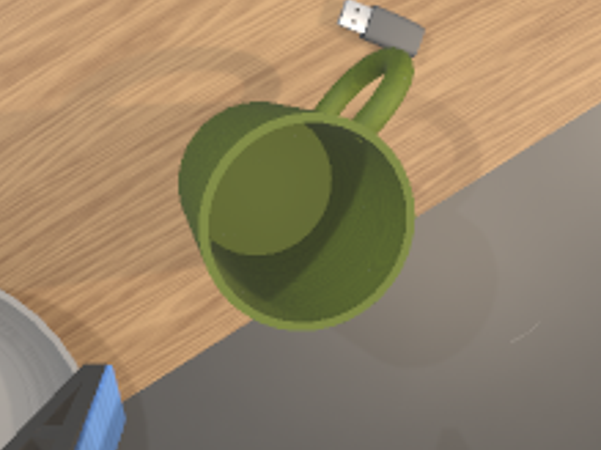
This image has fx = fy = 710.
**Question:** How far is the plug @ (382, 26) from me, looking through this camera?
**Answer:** about 299mm

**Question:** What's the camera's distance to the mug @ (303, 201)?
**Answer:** about 313mm

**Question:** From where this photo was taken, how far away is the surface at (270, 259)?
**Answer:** about 305mm

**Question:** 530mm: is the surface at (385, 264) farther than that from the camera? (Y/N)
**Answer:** N

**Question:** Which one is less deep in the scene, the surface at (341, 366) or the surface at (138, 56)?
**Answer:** the surface at (138, 56)

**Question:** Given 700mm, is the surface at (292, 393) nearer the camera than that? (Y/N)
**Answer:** Y

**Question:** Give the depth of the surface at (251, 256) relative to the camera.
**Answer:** about 309mm

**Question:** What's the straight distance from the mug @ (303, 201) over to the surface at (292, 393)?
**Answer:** about 95mm

